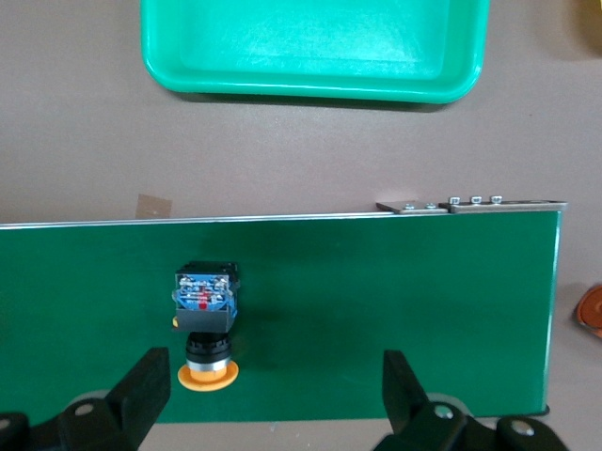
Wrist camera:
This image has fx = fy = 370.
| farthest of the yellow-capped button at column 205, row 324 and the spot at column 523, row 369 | the spot at column 523, row 369 |
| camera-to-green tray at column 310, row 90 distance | 0.27 m |
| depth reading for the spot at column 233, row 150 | 0.30 m |
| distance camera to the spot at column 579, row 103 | 0.29 m |
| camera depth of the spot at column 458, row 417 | 0.10 m |
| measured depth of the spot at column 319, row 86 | 0.27 m |
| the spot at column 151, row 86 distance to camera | 0.30 m |
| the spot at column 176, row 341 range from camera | 0.25 m |
